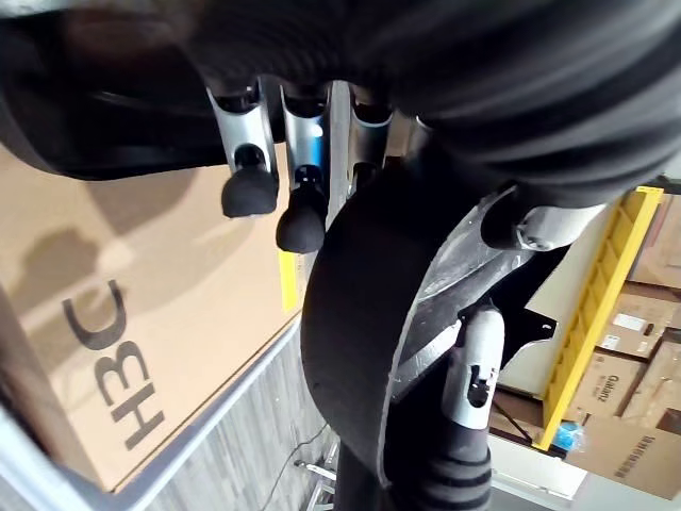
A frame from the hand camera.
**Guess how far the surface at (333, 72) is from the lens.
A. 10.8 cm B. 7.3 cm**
B. 7.3 cm

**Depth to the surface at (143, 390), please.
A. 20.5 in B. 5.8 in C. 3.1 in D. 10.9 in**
D. 10.9 in

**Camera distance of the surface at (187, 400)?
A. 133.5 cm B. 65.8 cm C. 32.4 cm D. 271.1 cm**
C. 32.4 cm

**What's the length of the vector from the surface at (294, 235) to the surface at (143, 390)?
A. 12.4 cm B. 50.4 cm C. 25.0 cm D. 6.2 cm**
C. 25.0 cm

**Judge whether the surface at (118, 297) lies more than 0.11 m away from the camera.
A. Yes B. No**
A. Yes

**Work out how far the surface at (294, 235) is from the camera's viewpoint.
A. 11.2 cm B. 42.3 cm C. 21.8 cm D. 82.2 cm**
A. 11.2 cm

